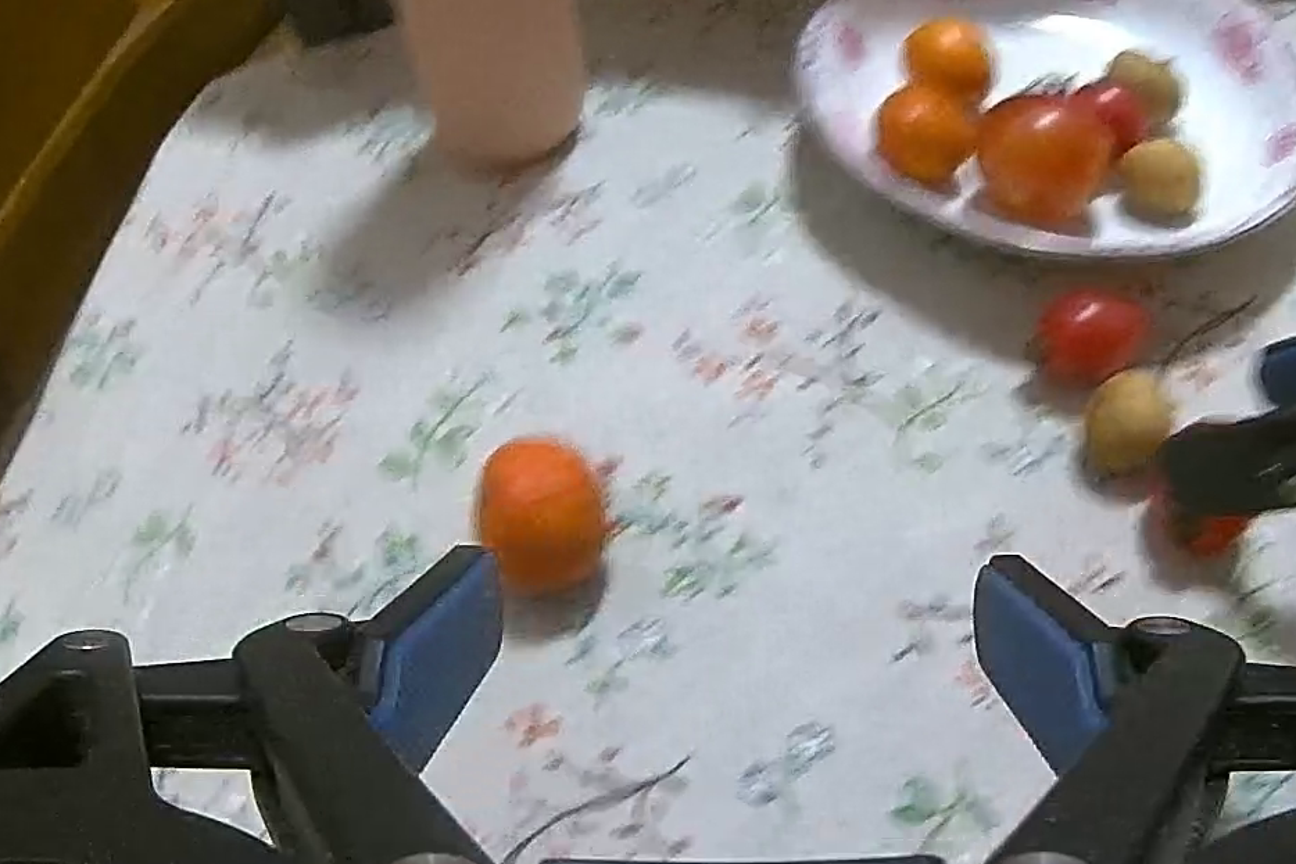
1. Toward which side of the frame must the tomato at column 1091, row 333 be moved to get to the small round orange mandarin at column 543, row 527? Select left or right.
[a] left [b] right
a
2. in the picture, is the small round orange mandarin down or up relative to the tomato at column 1091, row 333?
[a] up [b] down
b
3. is the small round orange mandarin less than 1 centimeter across
[a] No [b] Yes
a
